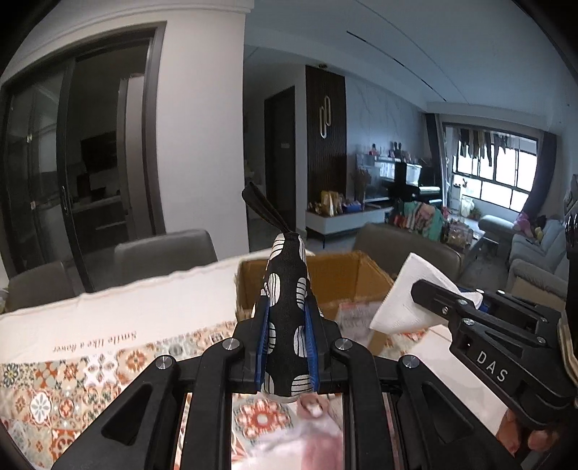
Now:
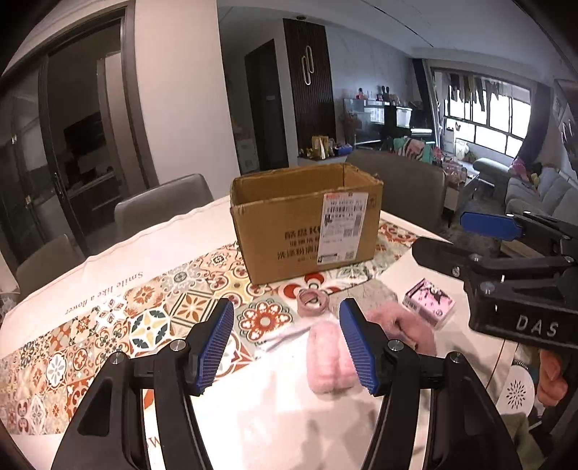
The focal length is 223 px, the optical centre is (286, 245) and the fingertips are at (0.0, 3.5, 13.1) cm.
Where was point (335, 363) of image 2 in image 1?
out of view
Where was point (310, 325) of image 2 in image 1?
[309, 430]
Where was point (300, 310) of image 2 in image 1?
[299, 411]
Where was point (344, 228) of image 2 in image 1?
[354, 335]
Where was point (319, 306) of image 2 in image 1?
[320, 410]
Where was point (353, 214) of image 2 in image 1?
[366, 322]
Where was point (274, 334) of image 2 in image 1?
[271, 437]
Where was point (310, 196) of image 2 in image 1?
[326, 306]
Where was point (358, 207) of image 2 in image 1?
[371, 314]
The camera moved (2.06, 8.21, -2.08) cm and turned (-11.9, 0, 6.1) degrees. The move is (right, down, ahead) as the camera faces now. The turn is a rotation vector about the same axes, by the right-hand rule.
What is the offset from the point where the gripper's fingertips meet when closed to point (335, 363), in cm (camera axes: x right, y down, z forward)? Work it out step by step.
Same point in image 1: out of view, so can't triangulate
Estimated depth ≈ 19.6 cm
Right of the camera ≈ 4.8 cm
Down from the camera ≈ 11.6 cm
Offset = (right, down, depth) − fingertips = (4.8, 11.6, 19.6) − (0.0, 3.5, 13.1) = (4.8, 8.1, 6.5) cm
Would the fingertips close on that exact spot? no
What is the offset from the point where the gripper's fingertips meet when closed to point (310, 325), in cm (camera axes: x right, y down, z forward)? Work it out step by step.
Same point in image 1: (309, 430)
Lens distortion: too large to triangulate
Estimated depth ≈ 28.0 cm
Right of the camera ≈ 3.2 cm
Down from the camera ≈ 10.6 cm
Offset = (right, down, depth) − fingertips = (3.2, 10.6, 28.0) − (0.0, 3.5, 13.1) = (3.2, 7.1, 14.9) cm
Would the fingertips close on that exact spot? no
